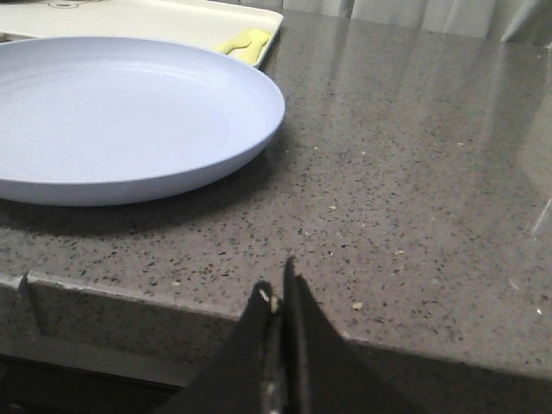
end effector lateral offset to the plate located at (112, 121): 11.5 centimeters left
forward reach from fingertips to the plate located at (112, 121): 19.6 centimeters
